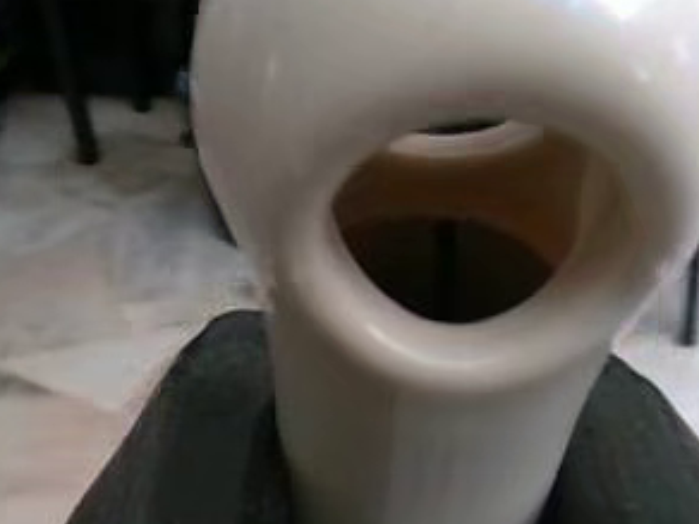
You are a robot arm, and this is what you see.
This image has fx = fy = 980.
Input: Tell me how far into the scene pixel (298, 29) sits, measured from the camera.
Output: ~6.9 centimeters.
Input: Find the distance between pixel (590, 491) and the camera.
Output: ~7.3 centimeters.
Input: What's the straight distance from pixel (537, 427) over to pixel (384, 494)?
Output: ~1.1 centimeters.
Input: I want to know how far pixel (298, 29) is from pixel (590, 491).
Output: ~4.0 centimeters.
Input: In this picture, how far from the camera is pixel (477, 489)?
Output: ~6.6 centimeters.
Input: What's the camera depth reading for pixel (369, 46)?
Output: ~6.8 centimeters.
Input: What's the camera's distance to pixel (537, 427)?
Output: ~6.4 centimeters.
